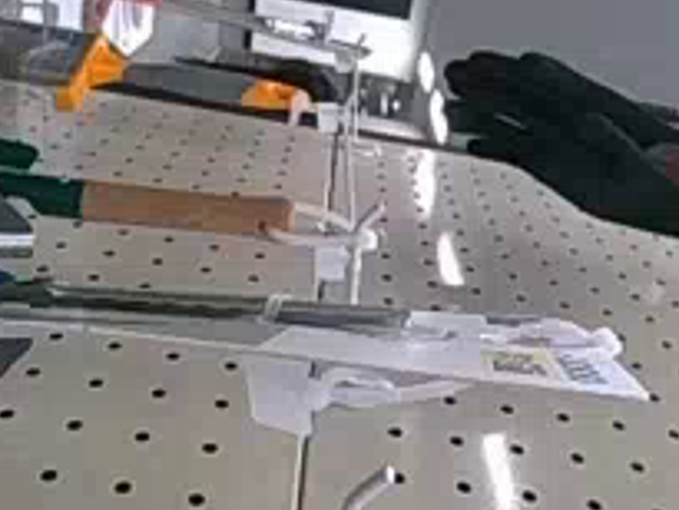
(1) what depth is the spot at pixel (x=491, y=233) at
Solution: 55.0 centimetres.
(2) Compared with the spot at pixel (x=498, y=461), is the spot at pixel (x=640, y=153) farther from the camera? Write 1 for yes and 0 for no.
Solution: 1
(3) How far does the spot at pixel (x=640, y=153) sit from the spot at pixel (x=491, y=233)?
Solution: 14.4 centimetres.
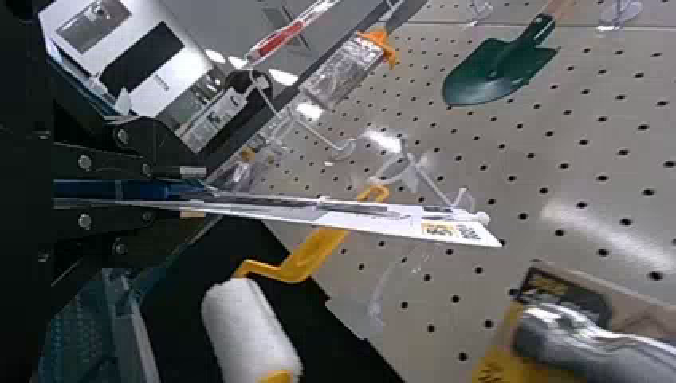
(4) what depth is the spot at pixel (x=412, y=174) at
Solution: 26.2 centimetres.
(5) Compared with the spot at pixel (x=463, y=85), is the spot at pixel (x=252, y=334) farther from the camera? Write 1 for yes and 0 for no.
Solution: 0
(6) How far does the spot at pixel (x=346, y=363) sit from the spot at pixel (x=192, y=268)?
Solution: 31.0 centimetres.
